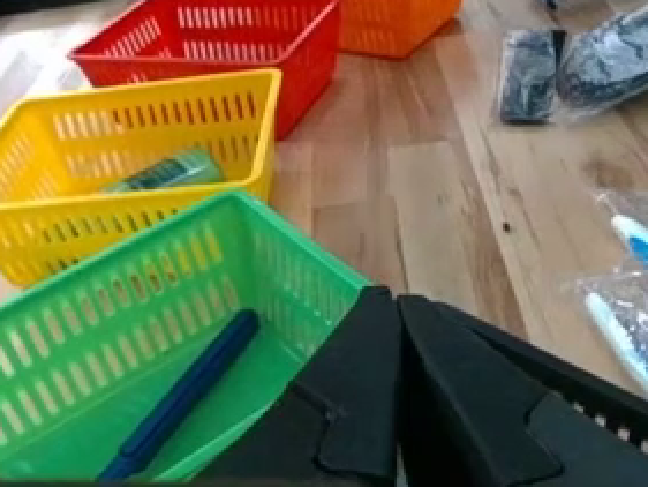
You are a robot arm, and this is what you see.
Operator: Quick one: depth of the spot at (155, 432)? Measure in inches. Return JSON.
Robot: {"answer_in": 12.4}
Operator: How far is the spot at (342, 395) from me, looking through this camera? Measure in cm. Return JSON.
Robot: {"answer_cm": 7.4}
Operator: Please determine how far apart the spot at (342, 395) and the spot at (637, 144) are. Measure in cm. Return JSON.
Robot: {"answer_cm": 41.3}
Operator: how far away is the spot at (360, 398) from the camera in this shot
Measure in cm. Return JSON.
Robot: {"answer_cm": 7.3}
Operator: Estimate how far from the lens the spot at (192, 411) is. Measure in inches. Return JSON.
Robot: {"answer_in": 13.0}
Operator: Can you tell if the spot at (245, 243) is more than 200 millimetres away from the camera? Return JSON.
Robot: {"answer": true}
